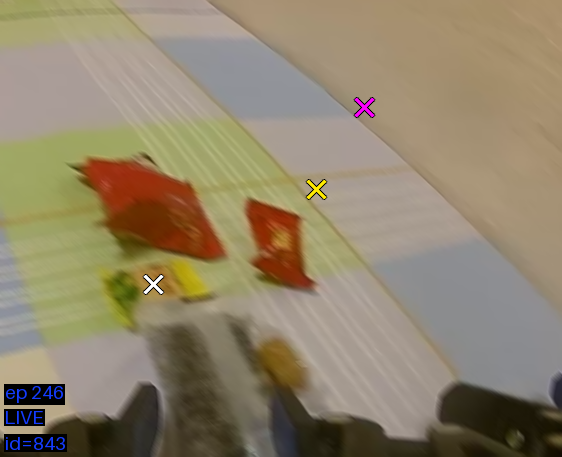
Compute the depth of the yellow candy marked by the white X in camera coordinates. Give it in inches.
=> About 8.4 in.
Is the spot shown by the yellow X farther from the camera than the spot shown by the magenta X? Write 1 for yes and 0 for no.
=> 0
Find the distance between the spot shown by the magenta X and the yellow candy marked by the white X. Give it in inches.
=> About 11.1 in, straight-line.
